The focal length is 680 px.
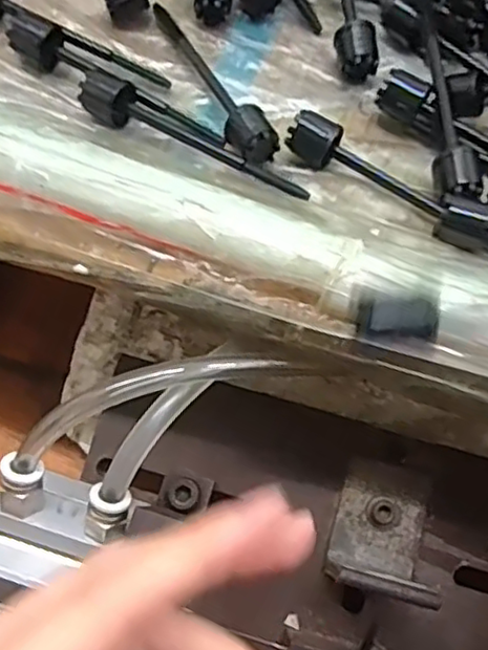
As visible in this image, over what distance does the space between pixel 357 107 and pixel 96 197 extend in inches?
4.36

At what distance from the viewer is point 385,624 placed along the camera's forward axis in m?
0.264

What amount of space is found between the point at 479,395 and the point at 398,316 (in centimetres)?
9.2

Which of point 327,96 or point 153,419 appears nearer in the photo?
point 153,419

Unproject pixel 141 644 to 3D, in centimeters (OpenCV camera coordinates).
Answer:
(-2.7, 8.3, 16.4)

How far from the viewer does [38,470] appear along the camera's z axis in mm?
218

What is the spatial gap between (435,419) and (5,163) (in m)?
0.202

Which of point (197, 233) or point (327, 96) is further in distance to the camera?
point (327, 96)

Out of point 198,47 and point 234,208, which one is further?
point 198,47

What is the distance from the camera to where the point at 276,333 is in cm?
22.2

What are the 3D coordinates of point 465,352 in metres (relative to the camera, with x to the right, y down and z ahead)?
(0.067, 0.009, 0.210)

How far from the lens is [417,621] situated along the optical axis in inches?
10.42

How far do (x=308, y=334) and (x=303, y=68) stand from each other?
0.384ft

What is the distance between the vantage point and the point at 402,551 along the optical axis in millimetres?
267

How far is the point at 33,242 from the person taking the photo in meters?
0.226

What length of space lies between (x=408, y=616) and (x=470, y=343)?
0.414 ft

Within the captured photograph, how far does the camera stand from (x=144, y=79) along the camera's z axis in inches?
10.47

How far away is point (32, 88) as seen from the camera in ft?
0.849

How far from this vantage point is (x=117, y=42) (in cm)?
27.6

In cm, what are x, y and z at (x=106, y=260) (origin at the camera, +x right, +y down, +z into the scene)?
(-4.4, -2.0, 22.3)
